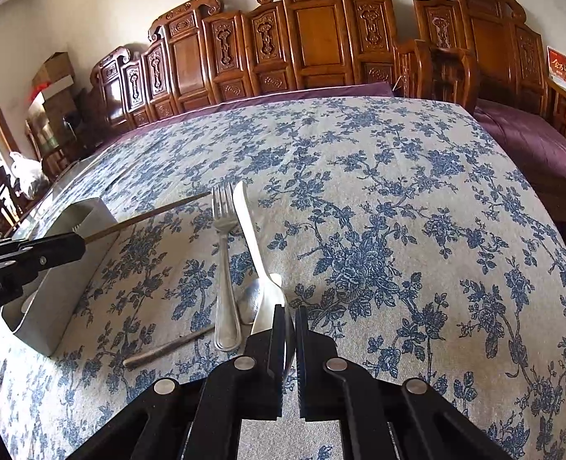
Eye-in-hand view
Okay, the steel fork at pixel column 223, row 270 versus the white plastic spoon at pixel column 250, row 228: which one's closer to the camera?
Answer:
white plastic spoon
Work out which of the steel spoon at pixel column 252, row 299 and the spot at pixel column 394, row 216 is closer to the camera.
Answer:
steel spoon at pixel column 252, row 299
How distant is the spot at pixel column 358, row 173 from the spot at pixel column 309, row 297? Report lengths in m. No need to be exact. Number only.
Answer:
0.16
What's the z-distance of the spot at pixel column 143, row 266 from the camera? Report lengths in m. No need to be exact. Number only.
Answer:
0.23
How far away does the spot at pixel column 253, row 247 sit from the point where this was shot? Report lengths in m. No need to be exact. Number only.
Answer:
0.16
Give me the range from the camera to the spot at pixel column 437, row 155. Report lengths in m. No need to be exact. Number only.
Answer:
0.27
Does the spot at pixel column 358, row 173 sit beyond the 0.55m mark from the camera? Answer yes or no.
Answer:
No.
